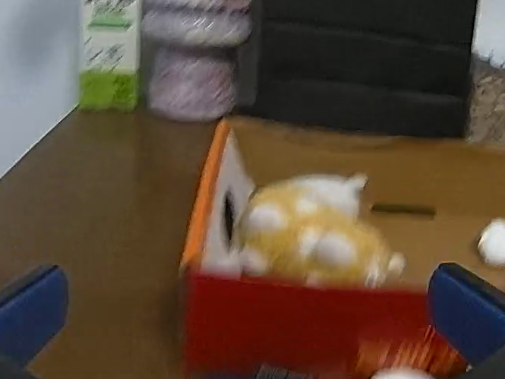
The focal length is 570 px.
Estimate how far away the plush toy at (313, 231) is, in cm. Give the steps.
Actual size ≈ 9.4 cm
Edge pixels: (236, 231), (378, 231)
Apparent size = 378 − 236 = 142 px
Depth = focal length × actual size / apparent size = 570 × 9.4 / 142 = 37.7 cm
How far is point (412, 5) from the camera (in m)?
0.65
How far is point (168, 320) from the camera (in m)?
0.34
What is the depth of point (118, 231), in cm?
43.5
